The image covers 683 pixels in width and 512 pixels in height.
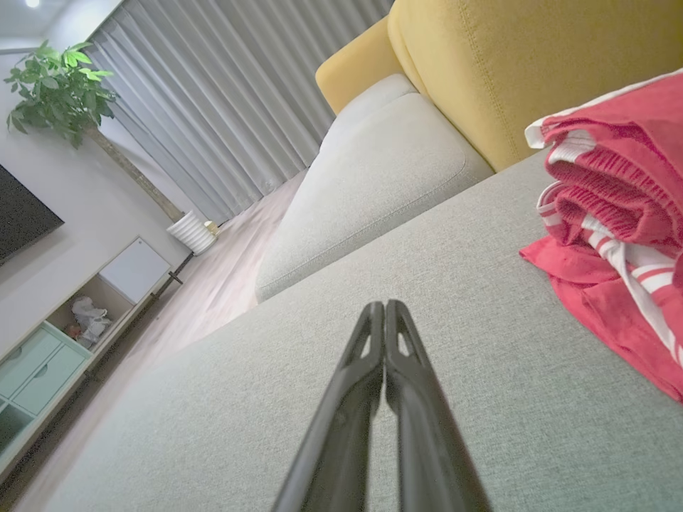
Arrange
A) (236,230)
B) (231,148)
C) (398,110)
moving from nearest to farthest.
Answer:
(398,110) → (236,230) → (231,148)

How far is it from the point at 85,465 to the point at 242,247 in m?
2.350

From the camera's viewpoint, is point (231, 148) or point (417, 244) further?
point (231, 148)

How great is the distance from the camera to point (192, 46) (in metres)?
3.564

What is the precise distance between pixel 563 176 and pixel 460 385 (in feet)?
0.481

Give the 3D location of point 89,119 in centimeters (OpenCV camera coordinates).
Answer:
(-214.3, -116.0, 327.5)

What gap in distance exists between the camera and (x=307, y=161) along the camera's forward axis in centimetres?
396.5

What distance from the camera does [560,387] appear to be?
17.9 cm

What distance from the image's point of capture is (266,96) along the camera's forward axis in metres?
3.702

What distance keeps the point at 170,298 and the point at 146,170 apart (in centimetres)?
166.1

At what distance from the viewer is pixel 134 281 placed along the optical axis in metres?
2.691

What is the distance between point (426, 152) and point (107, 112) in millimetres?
3468

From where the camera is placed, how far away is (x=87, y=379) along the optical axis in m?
2.447

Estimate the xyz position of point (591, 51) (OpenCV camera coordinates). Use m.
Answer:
(0.329, -0.272, 0.441)

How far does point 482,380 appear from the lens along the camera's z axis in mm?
211

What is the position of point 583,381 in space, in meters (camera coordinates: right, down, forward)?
(0.134, 0.069, 0.174)

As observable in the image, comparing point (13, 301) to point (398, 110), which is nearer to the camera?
point (398, 110)

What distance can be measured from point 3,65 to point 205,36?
5.389 ft

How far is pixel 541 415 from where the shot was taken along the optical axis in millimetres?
176

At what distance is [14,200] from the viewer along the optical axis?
2587 millimetres

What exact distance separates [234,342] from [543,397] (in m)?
0.412

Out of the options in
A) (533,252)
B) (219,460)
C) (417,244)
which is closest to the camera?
(533,252)
